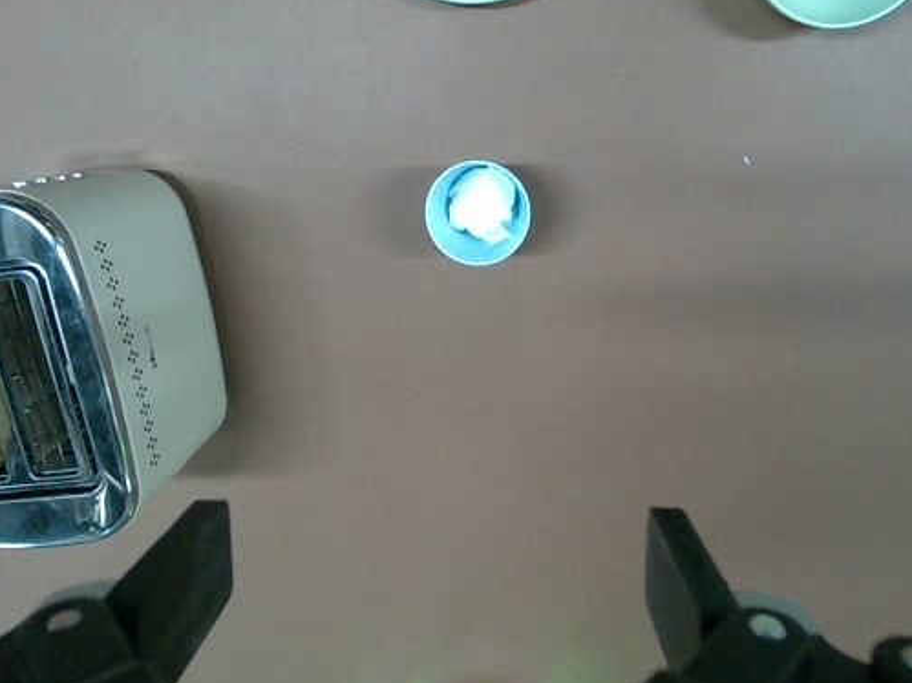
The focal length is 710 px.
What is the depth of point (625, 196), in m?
0.588
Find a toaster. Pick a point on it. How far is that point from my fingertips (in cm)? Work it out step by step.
Where the fingertips would meet: pixel (440, 545), depth ≈ 16.4 cm
Toaster: pixel (70, 278), depth ≈ 44.7 cm
Forward = object depth - fingertip depth = 44.7 - 16.4 = 28.3 cm
Right of the fingertips ≈ -25.3 cm
Down from the fingertips ≈ -6.2 cm
Total distance = √(forward² + right² + down²) = √(28.3² + (-25.3)² + (-6.2)²) = 38.5 cm
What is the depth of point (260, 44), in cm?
57.6
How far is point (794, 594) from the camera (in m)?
0.663
